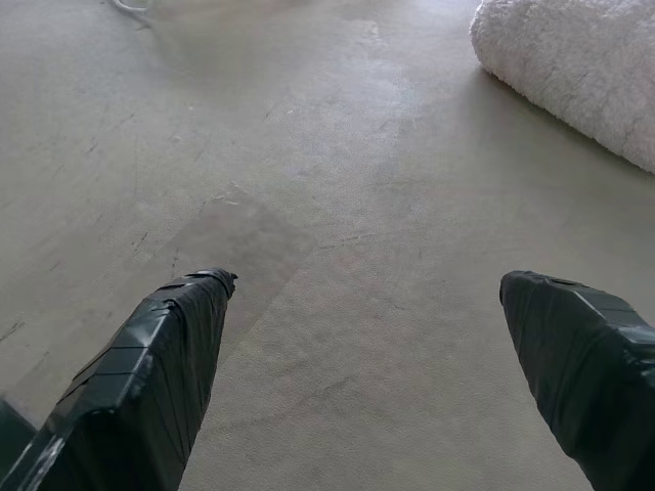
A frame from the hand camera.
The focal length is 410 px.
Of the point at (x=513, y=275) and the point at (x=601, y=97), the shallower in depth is the point at (x=513, y=275).
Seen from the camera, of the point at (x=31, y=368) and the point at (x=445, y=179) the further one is the point at (x=445, y=179).
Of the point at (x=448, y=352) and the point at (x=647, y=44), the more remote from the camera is the point at (x=647, y=44).
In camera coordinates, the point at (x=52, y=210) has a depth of 15.3 cm.
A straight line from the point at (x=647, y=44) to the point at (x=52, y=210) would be 23.7 cm long.
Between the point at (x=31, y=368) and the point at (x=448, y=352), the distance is 12.7 cm.
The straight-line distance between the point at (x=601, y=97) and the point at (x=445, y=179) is 7.3 cm.
